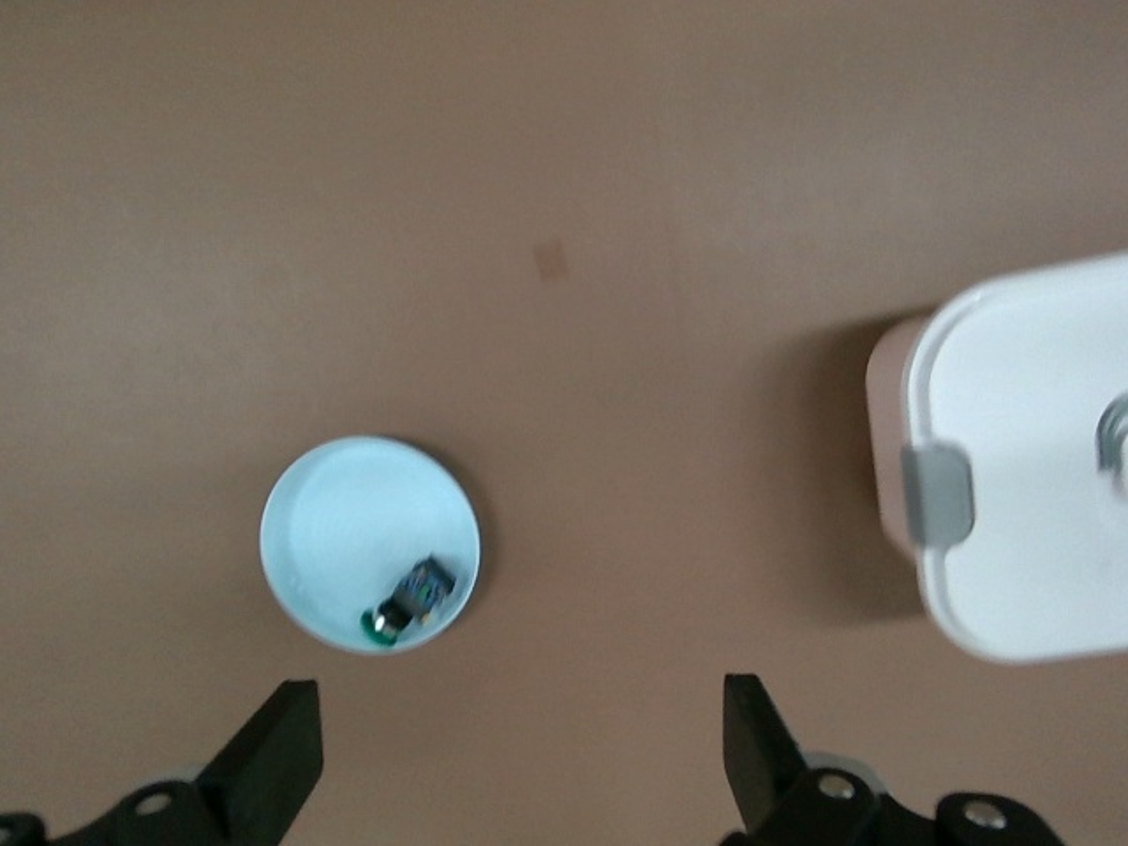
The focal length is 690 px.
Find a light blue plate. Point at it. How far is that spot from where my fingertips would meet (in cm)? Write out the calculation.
Where the fingertips would meet: pixel (526, 688), depth ≈ 16.4 cm
Light blue plate: pixel (326, 519), depth ≈ 58.3 cm
Forward = object depth − fingertip depth = 58.3 − 16.4 = 41.9 cm
Right of the fingertips ≈ -19.7 cm
Down from the fingertips ≈ 1.3 cm
Straight-line distance = √(forward² + right² + down²) = √(41.9² + (-19.7)² + 1.3²) = 46.3 cm
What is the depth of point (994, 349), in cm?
39.6
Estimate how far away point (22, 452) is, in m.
0.59
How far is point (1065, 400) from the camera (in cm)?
40.0
